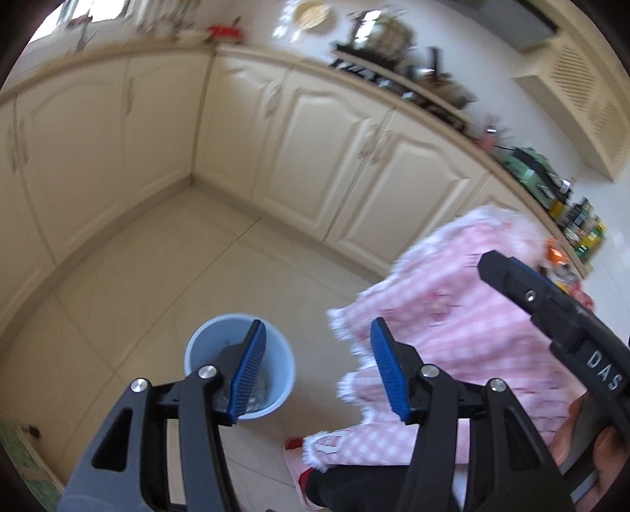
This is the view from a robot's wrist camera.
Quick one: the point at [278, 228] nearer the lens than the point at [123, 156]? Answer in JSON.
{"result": false}
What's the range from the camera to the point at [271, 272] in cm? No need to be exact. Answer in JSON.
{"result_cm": 102}
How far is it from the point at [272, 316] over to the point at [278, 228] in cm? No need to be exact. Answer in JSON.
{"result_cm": 49}
